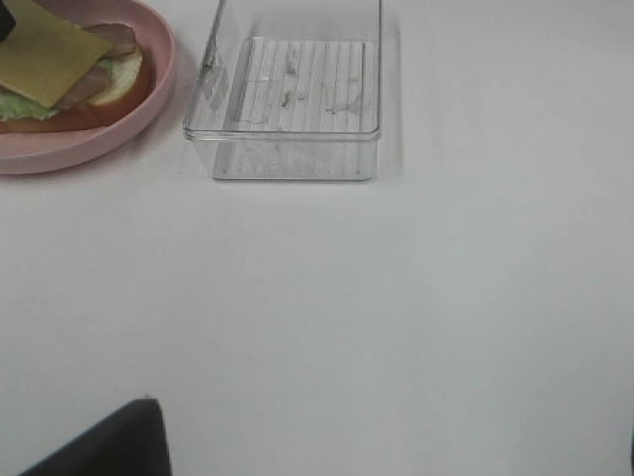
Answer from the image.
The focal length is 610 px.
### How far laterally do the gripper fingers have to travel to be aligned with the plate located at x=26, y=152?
Just about 10.2 in left.

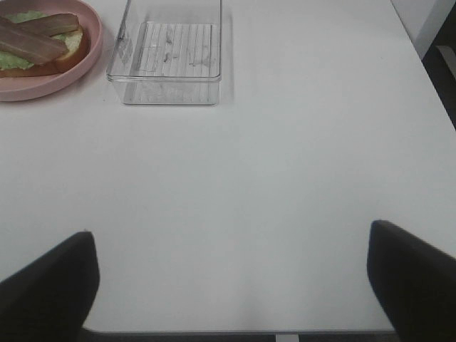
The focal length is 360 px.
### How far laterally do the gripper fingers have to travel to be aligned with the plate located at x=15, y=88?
Just about 10.3 in left.

